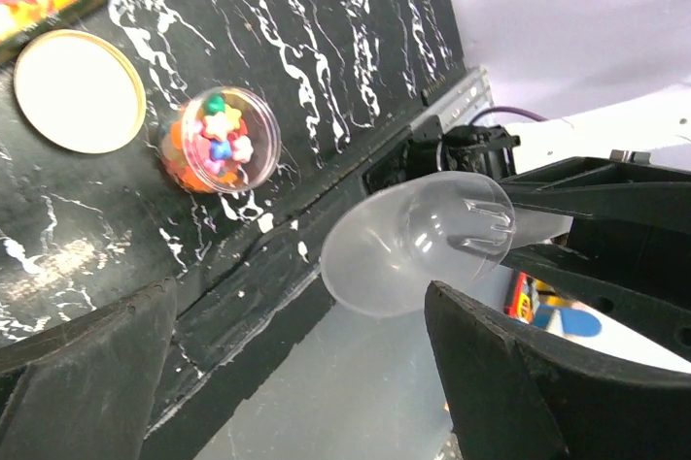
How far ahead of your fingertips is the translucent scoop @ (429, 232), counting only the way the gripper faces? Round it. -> approx. 0.05 m
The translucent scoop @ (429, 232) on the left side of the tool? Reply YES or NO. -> NO
